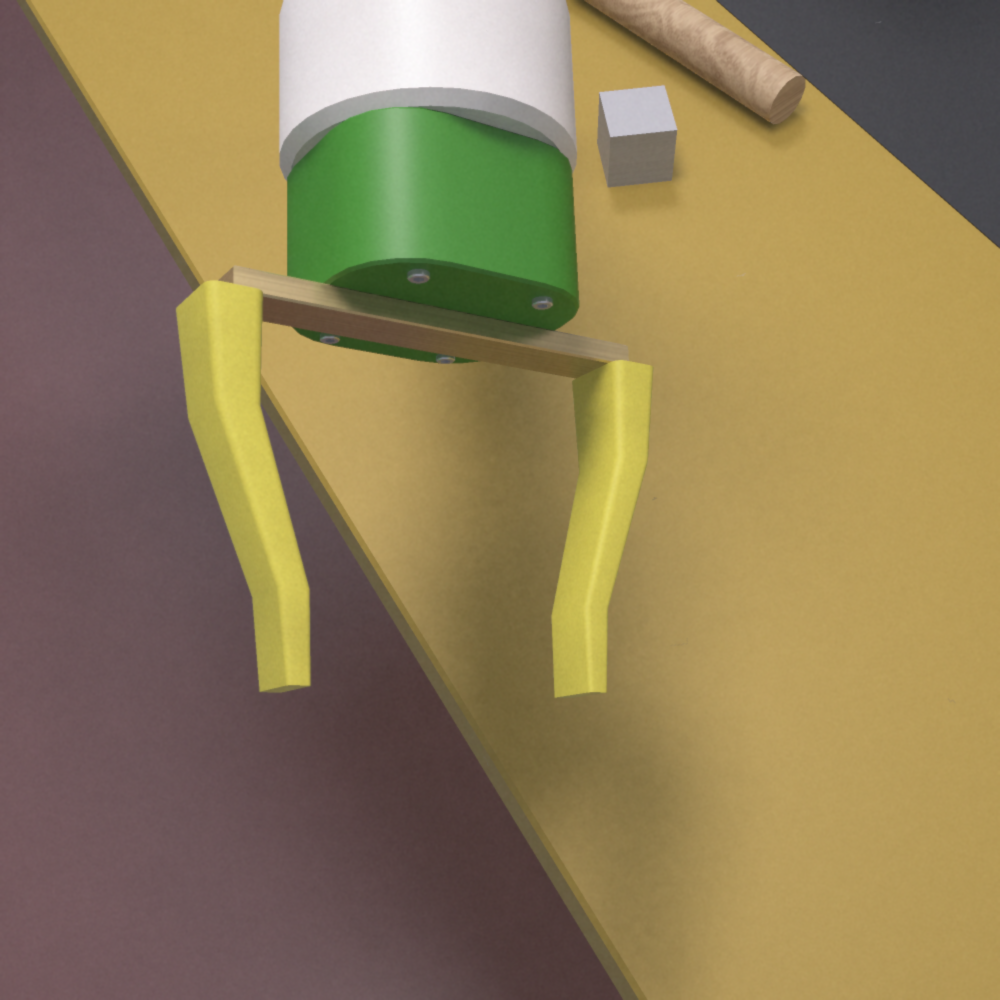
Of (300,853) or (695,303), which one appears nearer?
(695,303)

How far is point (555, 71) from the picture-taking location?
32.0 centimetres

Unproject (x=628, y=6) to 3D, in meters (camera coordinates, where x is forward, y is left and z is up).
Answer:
(0.653, -0.063, 0.242)

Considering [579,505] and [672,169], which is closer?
[579,505]

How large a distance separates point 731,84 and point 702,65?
0.061 ft

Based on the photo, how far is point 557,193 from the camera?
31.9 cm

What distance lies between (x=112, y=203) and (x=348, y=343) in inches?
62.03

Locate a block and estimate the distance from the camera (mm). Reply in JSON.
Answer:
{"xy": [636, 136], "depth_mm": 589}

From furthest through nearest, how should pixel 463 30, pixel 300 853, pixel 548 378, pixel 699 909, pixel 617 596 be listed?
pixel 300 853 > pixel 548 378 > pixel 617 596 > pixel 699 909 > pixel 463 30

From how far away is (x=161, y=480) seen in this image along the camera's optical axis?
5.067ft

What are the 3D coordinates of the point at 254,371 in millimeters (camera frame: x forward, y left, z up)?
(285, 53, 28)

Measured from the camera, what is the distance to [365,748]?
1355 millimetres

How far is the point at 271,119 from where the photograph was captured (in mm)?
644

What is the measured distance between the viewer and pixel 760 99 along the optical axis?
24.34 inches

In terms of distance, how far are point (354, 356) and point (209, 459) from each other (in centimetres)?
27.6

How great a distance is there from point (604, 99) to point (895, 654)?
0.283 metres

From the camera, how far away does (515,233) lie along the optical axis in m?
0.308

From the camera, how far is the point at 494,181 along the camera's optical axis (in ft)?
1.009
